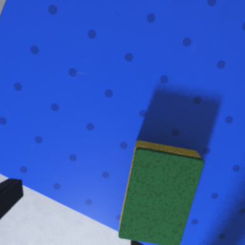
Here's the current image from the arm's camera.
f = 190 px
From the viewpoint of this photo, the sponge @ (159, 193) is 20.6 cm away.
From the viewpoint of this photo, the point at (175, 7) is 18.8 cm away.
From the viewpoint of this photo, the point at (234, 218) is 23.9 cm away.
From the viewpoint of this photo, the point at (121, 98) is 21.3 cm away.
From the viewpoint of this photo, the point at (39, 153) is 23.4 cm away.
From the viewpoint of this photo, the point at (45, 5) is 19.7 cm away.
